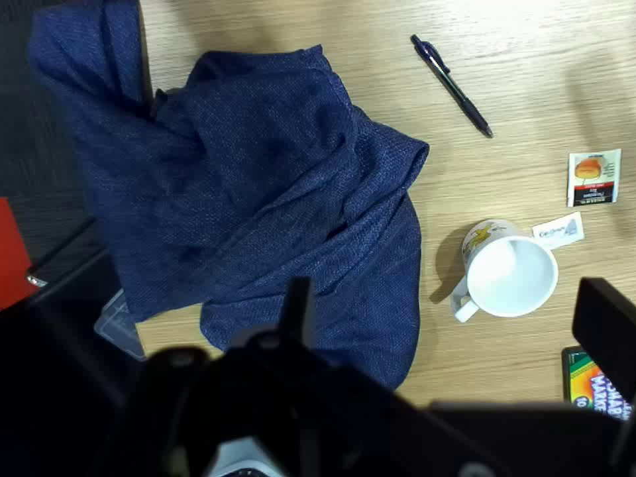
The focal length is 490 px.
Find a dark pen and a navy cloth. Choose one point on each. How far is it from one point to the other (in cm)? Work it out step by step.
Dark pen: pixel (425, 50), depth ≈ 51.8 cm
Navy cloth: pixel (249, 181), depth ≈ 49.8 cm
Difference in the image plane ≈ 23.2 cm
Depth difference = 51.8 − 49.8 = 2.0 cm
Distance = √(difference in the image plane² + depth difference²) = √(23.2² + 2.0²) = 23.3 cm
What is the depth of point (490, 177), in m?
0.574
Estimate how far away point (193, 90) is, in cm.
48.1
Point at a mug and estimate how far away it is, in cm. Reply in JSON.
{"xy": [508, 283], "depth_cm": 56.4}
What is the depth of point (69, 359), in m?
0.983
